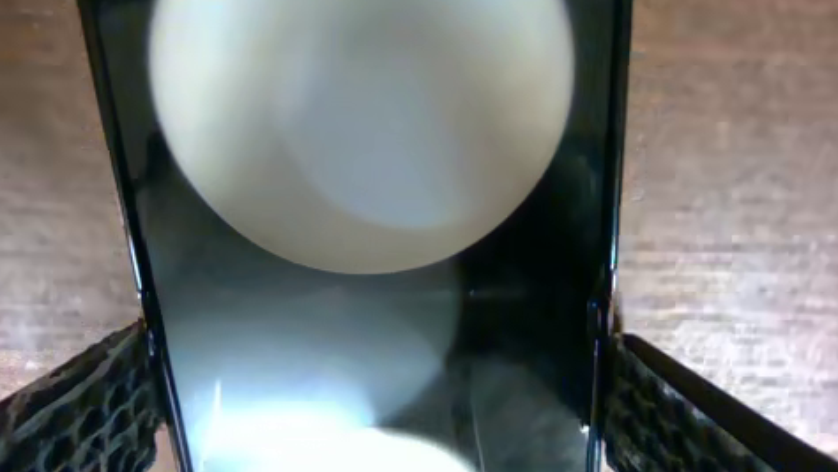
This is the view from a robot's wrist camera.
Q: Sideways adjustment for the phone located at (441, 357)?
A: 9 millimeters right
